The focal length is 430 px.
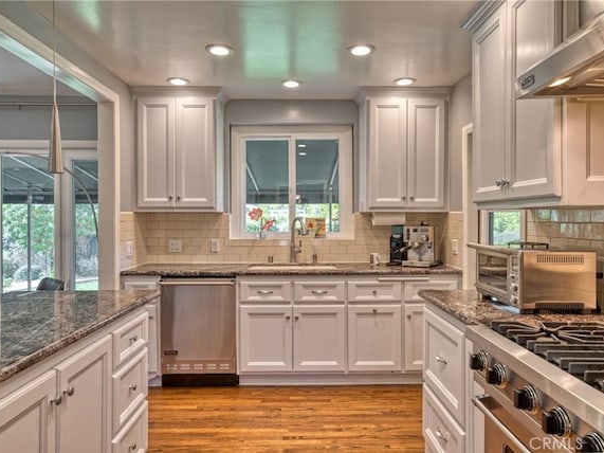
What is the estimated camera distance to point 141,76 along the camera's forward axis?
330cm

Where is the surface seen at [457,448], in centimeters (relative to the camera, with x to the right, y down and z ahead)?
(66, 94, 183)

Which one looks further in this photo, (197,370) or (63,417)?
(197,370)

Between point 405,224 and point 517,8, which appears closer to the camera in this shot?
point 517,8

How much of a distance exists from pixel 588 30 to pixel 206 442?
8.65 feet

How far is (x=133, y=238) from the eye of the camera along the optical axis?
3.62 m

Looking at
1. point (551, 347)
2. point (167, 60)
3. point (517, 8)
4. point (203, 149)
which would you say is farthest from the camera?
point (203, 149)

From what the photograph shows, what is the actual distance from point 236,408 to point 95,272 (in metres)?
1.90

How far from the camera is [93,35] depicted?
2.55 metres

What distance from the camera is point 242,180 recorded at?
161 inches

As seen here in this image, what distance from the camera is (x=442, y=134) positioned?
11.9ft

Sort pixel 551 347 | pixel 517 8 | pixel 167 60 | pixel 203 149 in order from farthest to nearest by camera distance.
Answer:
pixel 203 149
pixel 167 60
pixel 517 8
pixel 551 347

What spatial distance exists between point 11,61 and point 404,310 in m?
3.48

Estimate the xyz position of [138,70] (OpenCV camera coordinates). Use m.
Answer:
(-1.20, -1.14, 3.15)

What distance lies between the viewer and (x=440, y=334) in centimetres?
205

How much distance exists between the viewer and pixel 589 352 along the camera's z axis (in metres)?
1.19

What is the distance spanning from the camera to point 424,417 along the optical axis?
90.4 inches

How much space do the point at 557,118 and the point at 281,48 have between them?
173 centimetres

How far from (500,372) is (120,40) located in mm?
2674

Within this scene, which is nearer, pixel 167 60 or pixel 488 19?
pixel 488 19

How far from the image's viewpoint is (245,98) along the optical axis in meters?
3.92

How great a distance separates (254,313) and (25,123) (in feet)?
8.97

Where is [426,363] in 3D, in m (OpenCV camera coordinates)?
(0.66, 0.72, 2.28)
